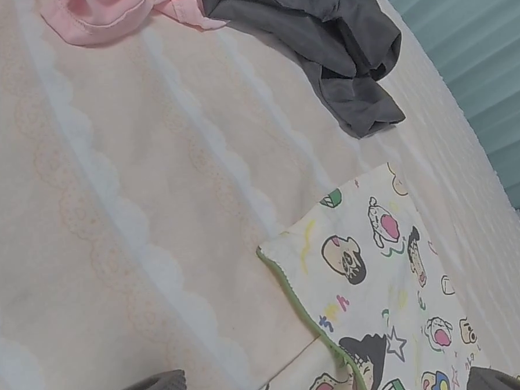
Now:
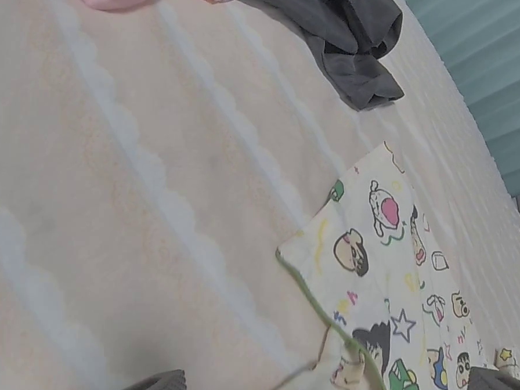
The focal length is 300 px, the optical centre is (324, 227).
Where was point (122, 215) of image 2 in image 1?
[103, 277]
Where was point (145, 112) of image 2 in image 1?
[126, 159]
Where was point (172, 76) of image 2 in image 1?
[155, 115]
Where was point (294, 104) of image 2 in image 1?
[290, 136]
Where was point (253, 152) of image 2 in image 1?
[246, 195]
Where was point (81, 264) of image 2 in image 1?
[62, 335]
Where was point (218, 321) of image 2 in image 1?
[212, 386]
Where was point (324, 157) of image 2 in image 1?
[323, 193]
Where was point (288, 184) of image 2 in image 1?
[284, 227]
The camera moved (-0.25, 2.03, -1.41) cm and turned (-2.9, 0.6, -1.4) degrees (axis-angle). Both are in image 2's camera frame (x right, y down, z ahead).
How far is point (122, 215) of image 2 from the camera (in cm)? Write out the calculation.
Same point in image 1: (103, 277)
Lens distortion: too large to triangulate
Depth ≈ 12.8 cm
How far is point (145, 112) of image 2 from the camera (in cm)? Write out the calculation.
Same point in image 1: (126, 159)
Lens distortion: too large to triangulate
Depth ≈ 15.0 cm
